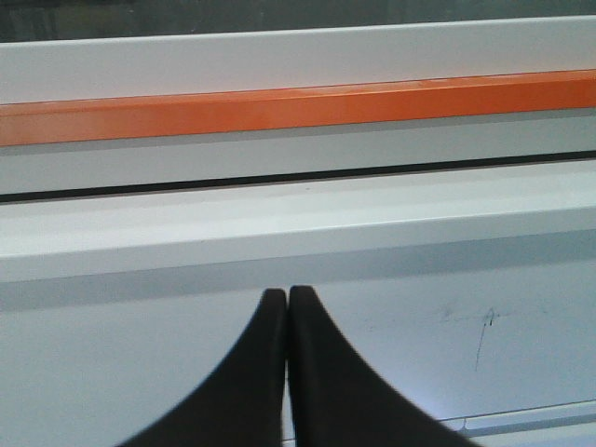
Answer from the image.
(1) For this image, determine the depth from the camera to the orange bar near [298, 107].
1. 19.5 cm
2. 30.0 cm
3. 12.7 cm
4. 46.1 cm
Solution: 2. 30.0 cm
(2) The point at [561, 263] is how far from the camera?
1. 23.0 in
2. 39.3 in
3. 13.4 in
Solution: 3. 13.4 in
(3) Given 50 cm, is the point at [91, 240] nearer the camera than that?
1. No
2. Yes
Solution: 2. Yes
